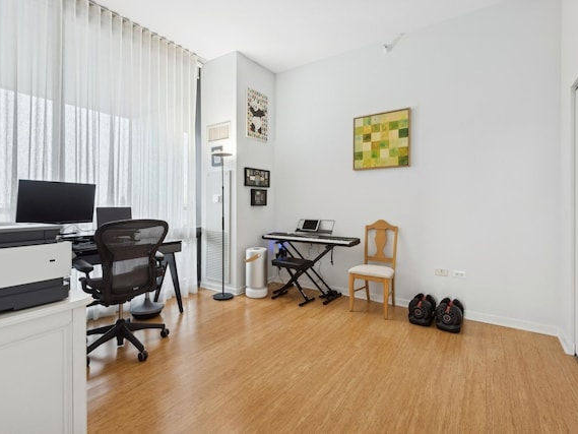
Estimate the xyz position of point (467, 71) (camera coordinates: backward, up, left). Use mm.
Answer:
(-3224, 1539, -1888)

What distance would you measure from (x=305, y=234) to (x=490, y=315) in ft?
7.33

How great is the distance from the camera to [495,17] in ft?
10.1

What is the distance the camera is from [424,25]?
135 inches

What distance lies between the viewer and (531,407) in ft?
6.08

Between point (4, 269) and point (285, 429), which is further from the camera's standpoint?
point (285, 429)

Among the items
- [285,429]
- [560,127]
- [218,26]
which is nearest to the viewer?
[285,429]

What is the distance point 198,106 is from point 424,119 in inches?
119

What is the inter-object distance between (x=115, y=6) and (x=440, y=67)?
11.6 feet

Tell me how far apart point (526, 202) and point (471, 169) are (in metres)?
0.58

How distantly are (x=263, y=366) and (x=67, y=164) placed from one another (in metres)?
2.61

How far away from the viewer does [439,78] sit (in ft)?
11.1

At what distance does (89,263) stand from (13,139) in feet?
4.06

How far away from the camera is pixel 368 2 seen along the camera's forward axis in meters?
3.04

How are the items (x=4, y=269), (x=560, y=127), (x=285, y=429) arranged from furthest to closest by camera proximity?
(x=560, y=127), (x=285, y=429), (x=4, y=269)

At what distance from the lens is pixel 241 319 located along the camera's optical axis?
125 inches

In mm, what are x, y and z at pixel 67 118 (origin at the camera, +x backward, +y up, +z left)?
(-2812, 953, 2145)

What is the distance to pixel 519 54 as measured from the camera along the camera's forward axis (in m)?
2.98

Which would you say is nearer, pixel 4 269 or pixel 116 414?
pixel 4 269

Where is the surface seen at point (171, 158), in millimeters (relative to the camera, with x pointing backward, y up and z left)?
(-3727, 746, 1497)

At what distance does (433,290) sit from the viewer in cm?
343

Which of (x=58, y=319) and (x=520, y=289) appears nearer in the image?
(x=58, y=319)

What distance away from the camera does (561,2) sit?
9.16 feet
